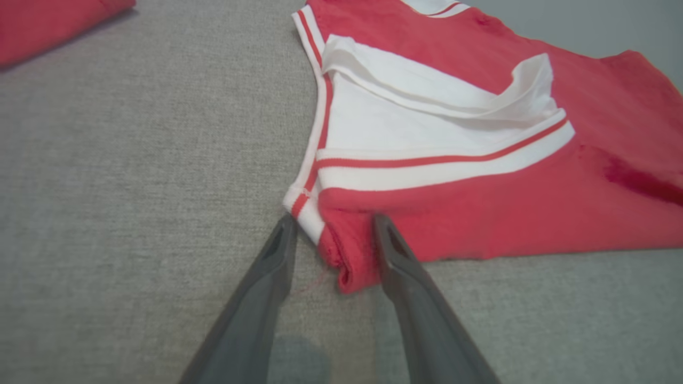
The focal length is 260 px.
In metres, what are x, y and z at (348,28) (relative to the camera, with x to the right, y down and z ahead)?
(0.005, -0.119, 0.173)

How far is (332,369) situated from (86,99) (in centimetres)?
15.0

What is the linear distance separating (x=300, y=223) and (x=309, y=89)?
0.082 meters

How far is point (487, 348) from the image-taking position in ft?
0.331

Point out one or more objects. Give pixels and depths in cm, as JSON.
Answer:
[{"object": "garment", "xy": [480, 223], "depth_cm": 11.8}]

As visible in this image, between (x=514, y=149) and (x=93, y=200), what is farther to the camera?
(x=514, y=149)

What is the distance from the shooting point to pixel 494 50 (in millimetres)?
202

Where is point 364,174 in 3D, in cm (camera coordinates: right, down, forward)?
(0.9, -1.2, 10.7)

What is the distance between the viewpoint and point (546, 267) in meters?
0.126

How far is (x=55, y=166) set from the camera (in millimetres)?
91

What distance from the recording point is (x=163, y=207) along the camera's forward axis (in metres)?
0.094

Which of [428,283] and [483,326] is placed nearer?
[428,283]

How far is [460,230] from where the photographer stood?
113mm

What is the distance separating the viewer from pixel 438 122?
138mm

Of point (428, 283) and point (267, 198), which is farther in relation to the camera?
point (267, 198)

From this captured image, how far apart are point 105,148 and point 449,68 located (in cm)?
19.3

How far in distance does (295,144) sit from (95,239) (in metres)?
0.082

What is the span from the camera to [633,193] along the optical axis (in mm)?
160
